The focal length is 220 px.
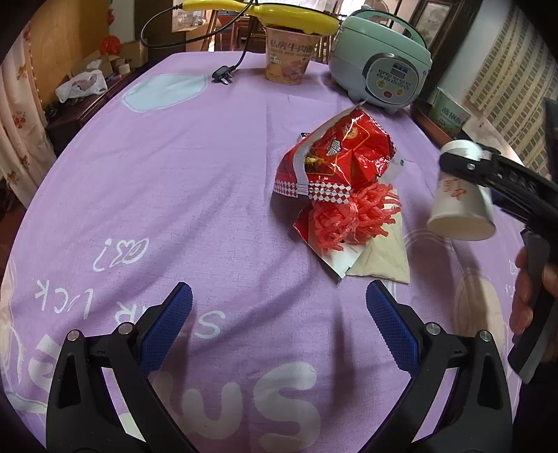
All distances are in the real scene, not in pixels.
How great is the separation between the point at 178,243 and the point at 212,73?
331 millimetres

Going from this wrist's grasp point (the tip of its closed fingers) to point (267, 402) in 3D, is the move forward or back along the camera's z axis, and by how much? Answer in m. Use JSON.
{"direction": "back", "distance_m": 0.027}

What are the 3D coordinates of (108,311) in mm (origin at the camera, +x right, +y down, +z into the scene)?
(-125, 64, 110)

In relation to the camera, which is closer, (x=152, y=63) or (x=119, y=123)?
(x=119, y=123)

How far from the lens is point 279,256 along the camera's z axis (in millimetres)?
162

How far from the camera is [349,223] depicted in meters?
0.14

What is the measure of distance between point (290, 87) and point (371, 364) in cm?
42.9

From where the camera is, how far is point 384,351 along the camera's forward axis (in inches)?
5.21

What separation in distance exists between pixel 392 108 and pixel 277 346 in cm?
46.3

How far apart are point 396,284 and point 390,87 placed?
353mm

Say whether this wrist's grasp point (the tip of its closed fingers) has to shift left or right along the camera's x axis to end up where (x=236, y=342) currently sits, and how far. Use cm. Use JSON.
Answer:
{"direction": "left", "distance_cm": 2.8}

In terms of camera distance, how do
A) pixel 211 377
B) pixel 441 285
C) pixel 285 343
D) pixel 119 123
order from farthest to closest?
pixel 119 123 > pixel 441 285 > pixel 285 343 > pixel 211 377

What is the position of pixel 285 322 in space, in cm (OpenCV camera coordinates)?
(0.4, 6.8, 13.7)

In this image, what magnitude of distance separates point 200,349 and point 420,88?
0.53 meters

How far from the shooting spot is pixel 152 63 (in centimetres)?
131.5

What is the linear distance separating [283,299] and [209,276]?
0.181 ft

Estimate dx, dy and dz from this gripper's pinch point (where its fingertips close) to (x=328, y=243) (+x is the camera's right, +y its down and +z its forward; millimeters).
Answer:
(33, -21, 9)

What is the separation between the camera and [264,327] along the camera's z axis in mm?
132

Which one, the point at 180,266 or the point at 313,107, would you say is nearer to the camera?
the point at 180,266

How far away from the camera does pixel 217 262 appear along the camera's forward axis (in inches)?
5.94

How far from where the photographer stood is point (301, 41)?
276mm

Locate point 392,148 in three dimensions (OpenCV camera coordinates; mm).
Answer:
(98, -64, 159)

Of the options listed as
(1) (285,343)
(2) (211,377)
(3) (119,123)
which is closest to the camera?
(2) (211,377)

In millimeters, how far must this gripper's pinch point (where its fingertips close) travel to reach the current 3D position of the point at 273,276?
22

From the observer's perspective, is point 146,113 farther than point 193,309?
Yes

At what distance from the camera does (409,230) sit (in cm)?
20.4

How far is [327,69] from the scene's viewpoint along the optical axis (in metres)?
0.47
